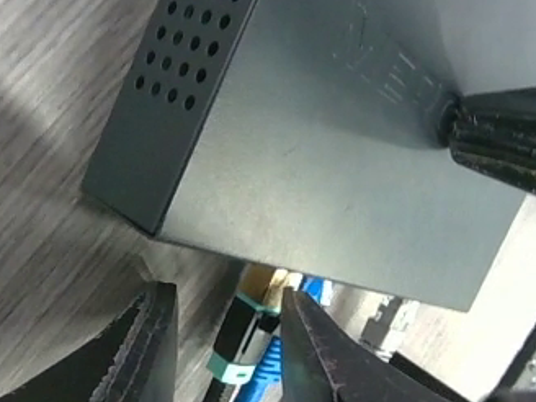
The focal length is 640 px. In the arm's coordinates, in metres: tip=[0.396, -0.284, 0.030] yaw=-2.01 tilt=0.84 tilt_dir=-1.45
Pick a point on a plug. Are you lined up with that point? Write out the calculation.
Plug: pixel (242, 342)
Spot straight below the gripper: (223, 295)
Gap right in the image ~ 0.001 m
Gap up in the image ~ -0.011 m
Image right, in the arm's axes = (cos(yaw), sin(yaw)) = (cos(-2.01), sin(-2.01)) = (-0.425, -0.905)
Image up, in the arm's axes = (-sin(yaw), cos(yaw)) = (0.905, -0.425)
Move = gap right * image right + gap up * image up = 0.001 * (-0.425, -0.905) + (-0.011) * (0.905, -0.425) = (-0.010, 0.004) m
Goal = tip + move = (0.396, -0.284) + (-0.010, 0.004) = (0.386, -0.280) m
Distance to move = sqrt((-0.010)**2 + 0.004**2) = 0.011 m
Lined up (within 0.02 m)? 0.011 < 0.02, so yes
